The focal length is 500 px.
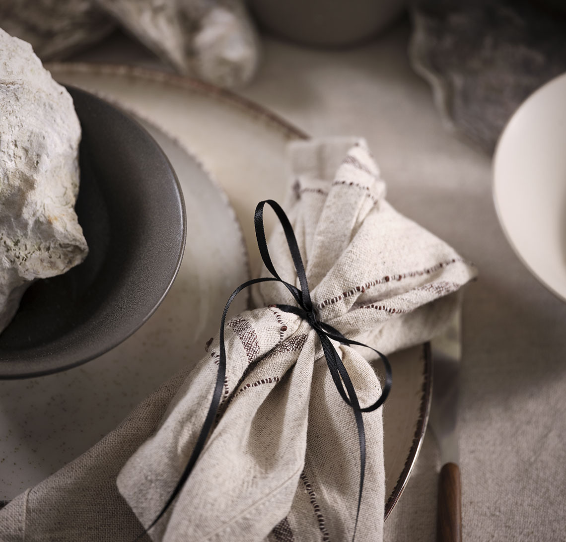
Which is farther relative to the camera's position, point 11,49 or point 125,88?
point 125,88

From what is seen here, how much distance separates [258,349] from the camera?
35 centimetres

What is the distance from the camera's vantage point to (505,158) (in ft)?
1.78

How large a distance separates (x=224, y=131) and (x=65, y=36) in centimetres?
31

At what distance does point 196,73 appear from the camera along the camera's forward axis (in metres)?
0.69

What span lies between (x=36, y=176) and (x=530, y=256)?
0.44m

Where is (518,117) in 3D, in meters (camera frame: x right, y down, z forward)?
(0.26, -0.17, 0.56)

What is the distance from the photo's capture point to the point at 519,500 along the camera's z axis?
1.59 feet

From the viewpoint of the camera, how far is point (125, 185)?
0.40 metres

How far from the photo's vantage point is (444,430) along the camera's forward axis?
0.48 metres

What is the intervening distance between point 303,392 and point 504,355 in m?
0.32

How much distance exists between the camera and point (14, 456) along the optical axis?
14.3 inches

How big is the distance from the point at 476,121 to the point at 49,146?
0.58 meters

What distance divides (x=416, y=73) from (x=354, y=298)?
0.54m

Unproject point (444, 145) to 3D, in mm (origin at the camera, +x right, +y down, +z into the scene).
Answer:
(230, -178, 711)

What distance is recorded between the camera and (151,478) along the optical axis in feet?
1.01

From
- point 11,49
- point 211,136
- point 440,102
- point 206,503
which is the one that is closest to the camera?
point 206,503

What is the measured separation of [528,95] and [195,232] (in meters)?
0.52

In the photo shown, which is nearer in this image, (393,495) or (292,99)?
(393,495)

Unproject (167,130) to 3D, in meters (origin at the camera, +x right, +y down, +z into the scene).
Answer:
(-0.12, -0.15, 0.54)

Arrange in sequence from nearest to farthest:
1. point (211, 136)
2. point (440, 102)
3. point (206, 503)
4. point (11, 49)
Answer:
point (206, 503) < point (11, 49) < point (211, 136) < point (440, 102)

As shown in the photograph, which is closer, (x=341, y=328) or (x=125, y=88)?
(x=341, y=328)

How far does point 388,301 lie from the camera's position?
0.38m
